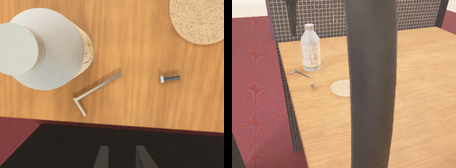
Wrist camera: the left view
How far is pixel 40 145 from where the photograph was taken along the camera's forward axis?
0.921 metres

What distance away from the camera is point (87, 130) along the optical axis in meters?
1.139

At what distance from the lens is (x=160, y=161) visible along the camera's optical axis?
33.77 inches

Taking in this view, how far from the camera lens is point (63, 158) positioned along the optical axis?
2.723 ft

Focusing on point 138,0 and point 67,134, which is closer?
point 138,0

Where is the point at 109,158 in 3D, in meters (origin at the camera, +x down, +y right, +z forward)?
(0.314, -0.009, 0.855)

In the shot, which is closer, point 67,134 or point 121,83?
point 121,83

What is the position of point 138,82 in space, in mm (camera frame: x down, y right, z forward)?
(-2, 38, 291)

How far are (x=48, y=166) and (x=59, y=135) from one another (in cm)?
28.0

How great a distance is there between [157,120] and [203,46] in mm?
123

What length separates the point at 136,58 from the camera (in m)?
0.285

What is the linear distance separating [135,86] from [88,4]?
129mm

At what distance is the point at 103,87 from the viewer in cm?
29.1

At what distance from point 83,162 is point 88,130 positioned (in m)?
0.338

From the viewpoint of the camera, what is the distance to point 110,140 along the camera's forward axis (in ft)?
3.395

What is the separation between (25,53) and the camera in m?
0.118

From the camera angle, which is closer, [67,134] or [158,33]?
[158,33]

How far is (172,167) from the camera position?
81.9 centimetres

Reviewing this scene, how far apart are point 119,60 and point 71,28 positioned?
13.2cm

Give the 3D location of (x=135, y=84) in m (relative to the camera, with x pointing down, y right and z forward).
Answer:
(0.000, 0.034, 0.291)

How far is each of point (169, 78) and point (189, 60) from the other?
0.130 ft
